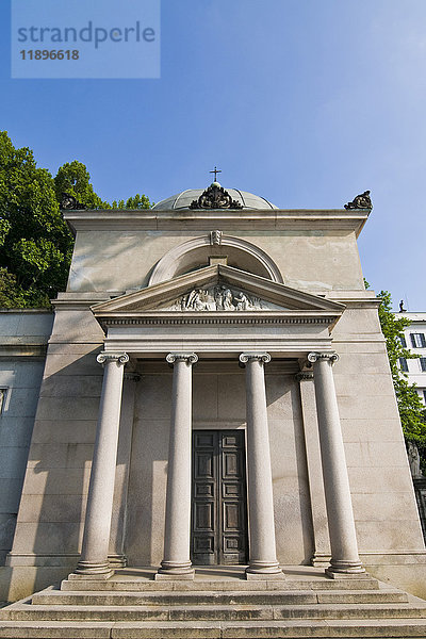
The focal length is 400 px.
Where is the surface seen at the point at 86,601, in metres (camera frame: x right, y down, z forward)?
(-2.64, 5.90, 8.40)

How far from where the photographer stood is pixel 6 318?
14.8m

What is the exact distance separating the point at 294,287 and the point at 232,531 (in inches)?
329

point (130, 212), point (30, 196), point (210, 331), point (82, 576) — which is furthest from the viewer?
point (30, 196)

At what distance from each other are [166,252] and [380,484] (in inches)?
424

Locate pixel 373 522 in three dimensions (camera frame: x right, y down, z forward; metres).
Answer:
(4.63, 5.86, 11.59)

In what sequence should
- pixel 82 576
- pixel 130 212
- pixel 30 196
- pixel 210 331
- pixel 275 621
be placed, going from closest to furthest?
1. pixel 275 621
2. pixel 82 576
3. pixel 210 331
4. pixel 130 212
5. pixel 30 196

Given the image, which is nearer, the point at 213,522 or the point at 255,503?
the point at 255,503

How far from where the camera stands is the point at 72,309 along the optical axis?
1442 centimetres

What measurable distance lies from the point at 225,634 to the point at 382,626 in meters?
2.89

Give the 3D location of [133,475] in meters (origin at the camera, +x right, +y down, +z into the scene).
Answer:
(-2.44, 4.81, 12.36)

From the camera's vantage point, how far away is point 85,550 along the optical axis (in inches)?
376

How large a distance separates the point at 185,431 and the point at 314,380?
3911mm

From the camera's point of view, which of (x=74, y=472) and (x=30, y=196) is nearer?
(x=74, y=472)

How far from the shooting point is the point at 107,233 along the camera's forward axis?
1608 centimetres

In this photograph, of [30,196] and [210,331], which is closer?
[210,331]

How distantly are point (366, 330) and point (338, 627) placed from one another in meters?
9.03

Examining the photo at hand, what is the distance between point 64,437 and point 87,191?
2217 centimetres

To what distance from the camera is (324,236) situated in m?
16.0

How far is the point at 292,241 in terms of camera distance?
15891 mm

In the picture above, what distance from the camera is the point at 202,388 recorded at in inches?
530

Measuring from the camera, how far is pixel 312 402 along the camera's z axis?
13.0m

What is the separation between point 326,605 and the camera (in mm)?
8203
